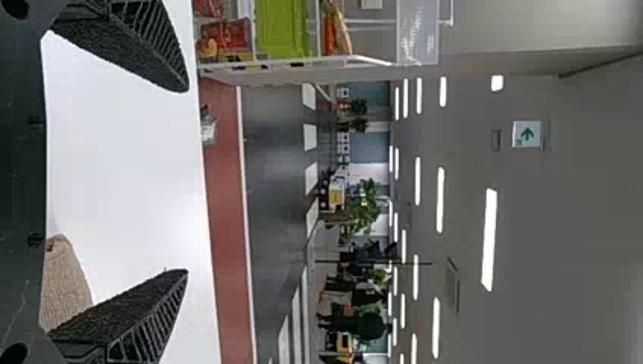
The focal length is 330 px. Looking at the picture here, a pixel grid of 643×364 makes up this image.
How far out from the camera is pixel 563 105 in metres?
2.64

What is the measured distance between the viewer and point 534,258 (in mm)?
3157

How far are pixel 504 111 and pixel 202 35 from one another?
348.2 cm

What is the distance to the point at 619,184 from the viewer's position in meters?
2.10

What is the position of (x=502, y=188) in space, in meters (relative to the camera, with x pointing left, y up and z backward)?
(-2.114, -0.097, -3.817)

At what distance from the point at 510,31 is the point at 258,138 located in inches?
105.46

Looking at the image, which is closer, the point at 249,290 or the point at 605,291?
the point at 605,291

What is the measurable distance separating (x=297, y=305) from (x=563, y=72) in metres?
4.83

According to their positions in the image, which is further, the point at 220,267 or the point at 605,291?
the point at 220,267

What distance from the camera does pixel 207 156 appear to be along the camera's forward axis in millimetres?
2586

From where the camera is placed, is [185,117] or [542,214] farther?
[542,214]

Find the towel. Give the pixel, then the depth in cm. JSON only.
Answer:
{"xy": [64, 284], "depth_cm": 25.1}

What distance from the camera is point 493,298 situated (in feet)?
13.54

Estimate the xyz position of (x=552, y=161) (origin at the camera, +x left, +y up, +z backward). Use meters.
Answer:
(-2.000, 0.165, -2.819)

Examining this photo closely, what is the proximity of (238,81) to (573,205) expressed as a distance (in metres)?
2.83

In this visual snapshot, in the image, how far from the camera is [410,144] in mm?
8630

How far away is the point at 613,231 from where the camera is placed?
2.17m

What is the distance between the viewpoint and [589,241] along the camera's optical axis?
2.40 metres
